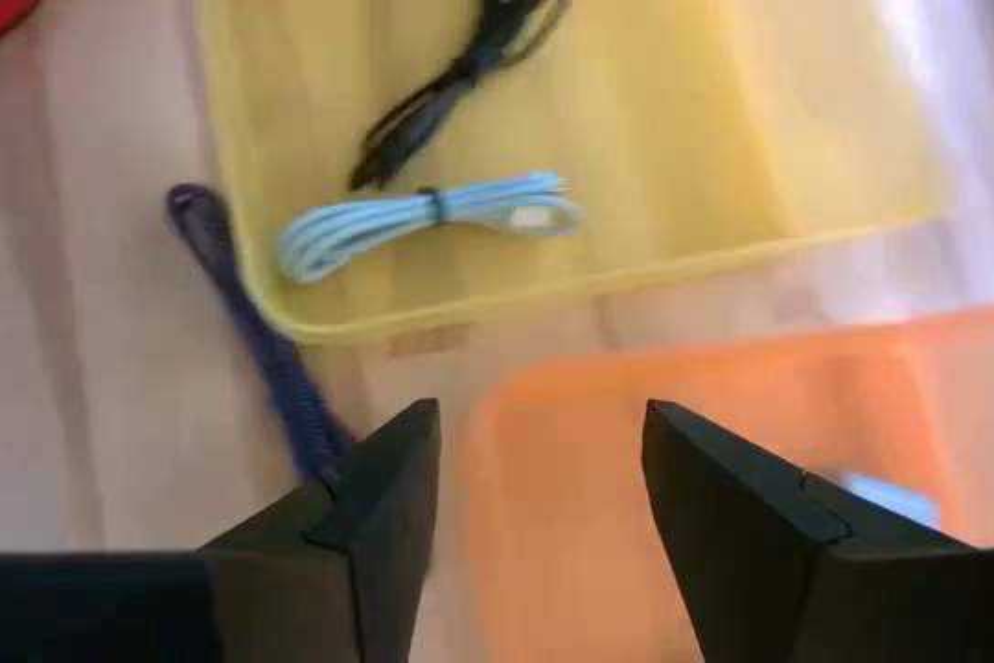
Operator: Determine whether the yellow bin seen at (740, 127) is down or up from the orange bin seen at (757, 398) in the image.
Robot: Up.
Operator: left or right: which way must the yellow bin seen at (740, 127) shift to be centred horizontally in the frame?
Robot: Left.
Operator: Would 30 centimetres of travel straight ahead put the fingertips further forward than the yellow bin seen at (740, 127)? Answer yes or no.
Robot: Yes.
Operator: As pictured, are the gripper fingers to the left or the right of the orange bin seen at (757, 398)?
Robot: Left.
